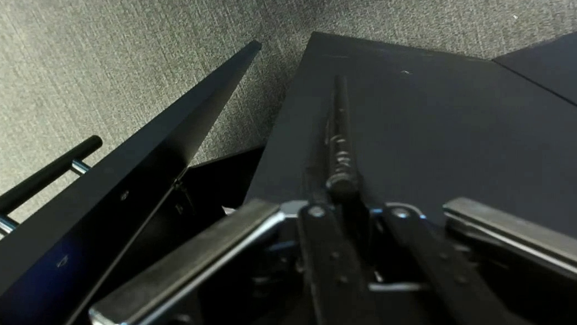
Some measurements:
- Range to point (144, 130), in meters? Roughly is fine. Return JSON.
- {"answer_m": 0.32}
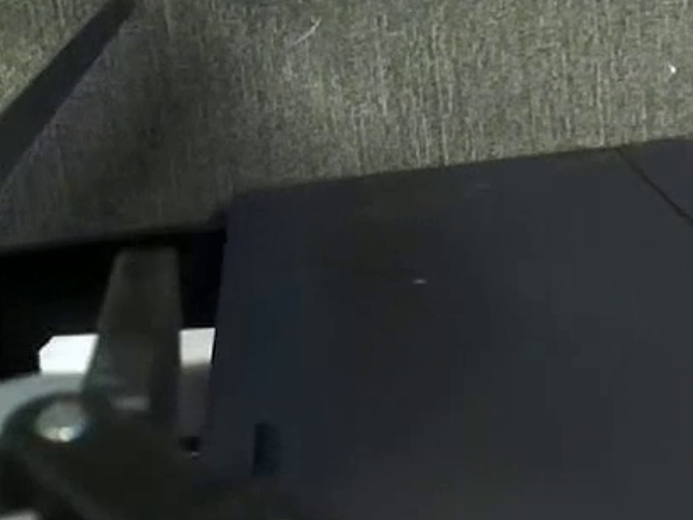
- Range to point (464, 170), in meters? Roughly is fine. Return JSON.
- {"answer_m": 1.06}
